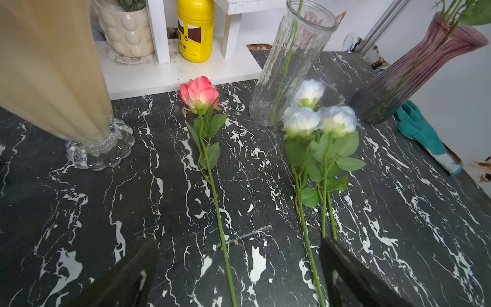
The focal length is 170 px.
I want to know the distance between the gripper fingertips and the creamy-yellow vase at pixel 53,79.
Measured from the fingertips, the creamy-yellow vase at pixel 53,79 is 192mm away.

